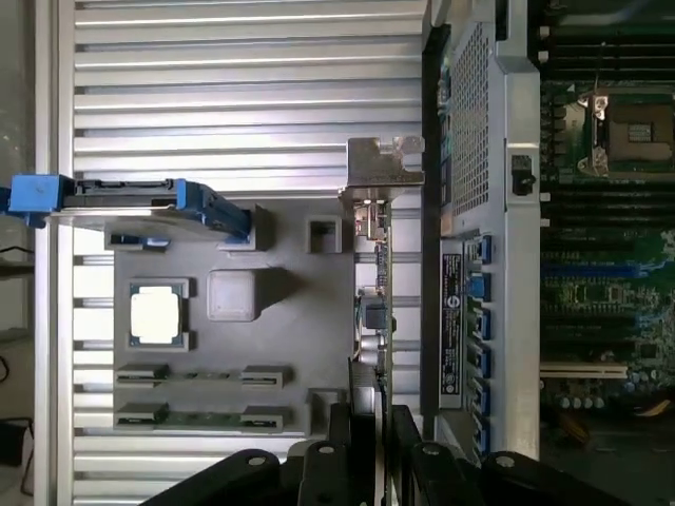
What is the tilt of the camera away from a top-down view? 3°.
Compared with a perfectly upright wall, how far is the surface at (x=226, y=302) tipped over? 89°.
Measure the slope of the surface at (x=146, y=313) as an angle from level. 2°.
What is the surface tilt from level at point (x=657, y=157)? 2°.
